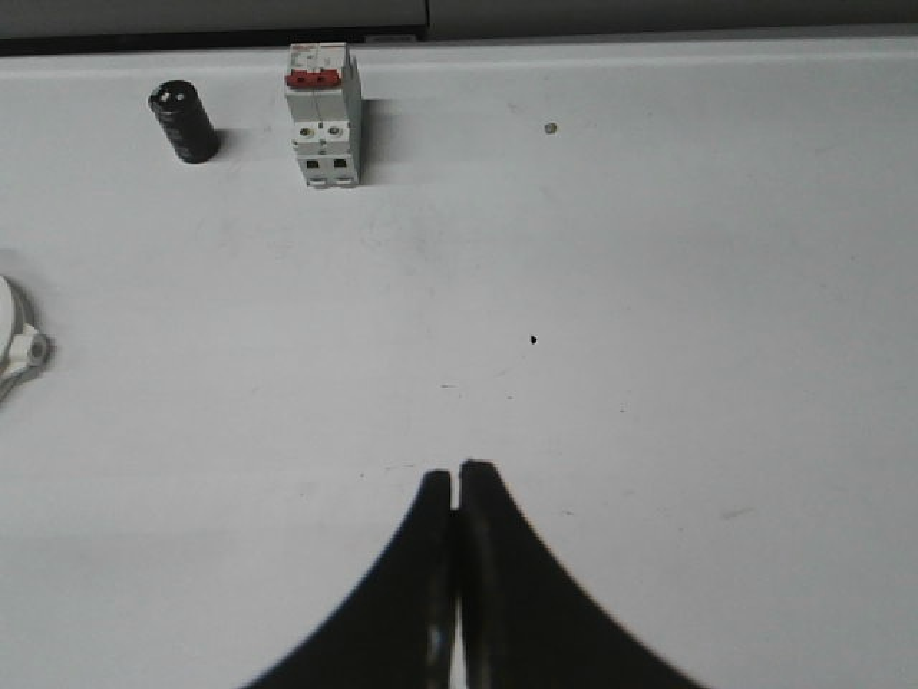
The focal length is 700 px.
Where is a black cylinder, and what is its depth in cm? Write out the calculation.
Position in the image: (177, 106)
Endpoints: (165, 133), (203, 111)
Apparent span = √((203 − 165)² + (133 − 111)²) = 44 px
True span ≈ 2.9 cm
Distance = focal length × true span / apparent span = 700 × 2.9 / 44 = 46.1 cm
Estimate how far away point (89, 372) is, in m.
0.408
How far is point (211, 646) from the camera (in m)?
0.333
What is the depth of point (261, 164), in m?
0.485
